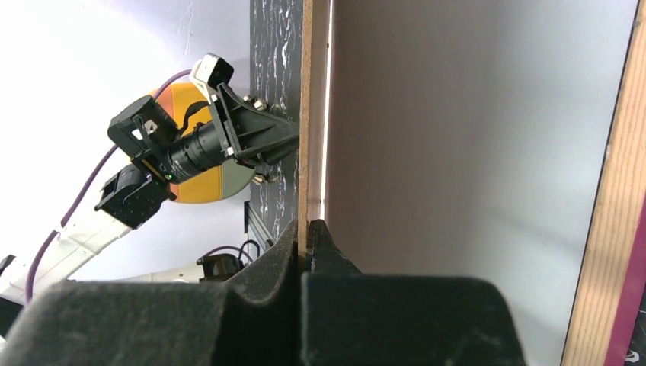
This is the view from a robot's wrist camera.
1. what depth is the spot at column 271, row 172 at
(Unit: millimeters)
670mm.
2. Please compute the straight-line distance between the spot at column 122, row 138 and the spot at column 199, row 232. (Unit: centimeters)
51.6cm.
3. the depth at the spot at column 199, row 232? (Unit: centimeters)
88.0cm.
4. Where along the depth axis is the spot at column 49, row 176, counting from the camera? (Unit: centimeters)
70.0cm.
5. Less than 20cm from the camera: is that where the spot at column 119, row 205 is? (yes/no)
No.
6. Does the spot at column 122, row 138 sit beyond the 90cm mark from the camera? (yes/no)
No.
